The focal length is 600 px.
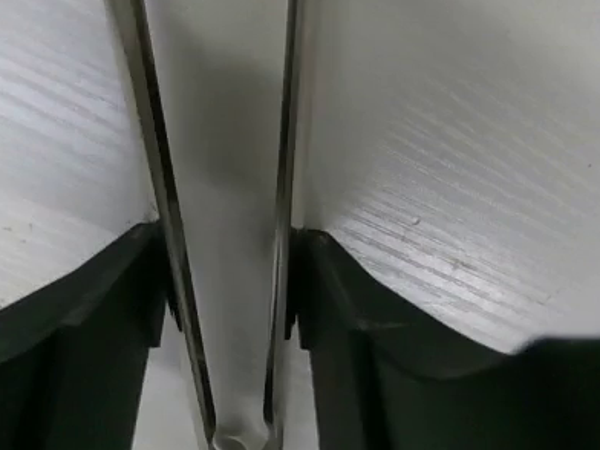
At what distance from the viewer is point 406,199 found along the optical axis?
14.7cm

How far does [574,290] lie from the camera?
6.48 inches

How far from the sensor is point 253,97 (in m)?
0.130

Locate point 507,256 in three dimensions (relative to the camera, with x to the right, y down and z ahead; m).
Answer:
(0.052, 0.008, 0.157)

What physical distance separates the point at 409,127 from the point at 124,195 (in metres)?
0.068

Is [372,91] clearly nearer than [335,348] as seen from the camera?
No

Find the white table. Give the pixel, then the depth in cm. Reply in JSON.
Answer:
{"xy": [224, 245], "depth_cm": 15.1}

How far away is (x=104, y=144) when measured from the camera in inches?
5.29

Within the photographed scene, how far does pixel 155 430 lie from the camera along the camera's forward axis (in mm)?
187

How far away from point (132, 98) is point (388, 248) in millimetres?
72

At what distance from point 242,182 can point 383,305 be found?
0.188 ft

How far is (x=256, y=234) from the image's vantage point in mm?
150

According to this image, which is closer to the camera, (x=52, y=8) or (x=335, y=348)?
(x=335, y=348)

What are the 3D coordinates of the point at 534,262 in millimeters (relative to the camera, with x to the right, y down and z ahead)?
(60, 9, 159)

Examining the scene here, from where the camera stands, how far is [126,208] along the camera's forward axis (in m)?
0.144

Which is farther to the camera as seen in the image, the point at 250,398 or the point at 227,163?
the point at 250,398

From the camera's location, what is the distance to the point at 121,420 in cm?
9.6
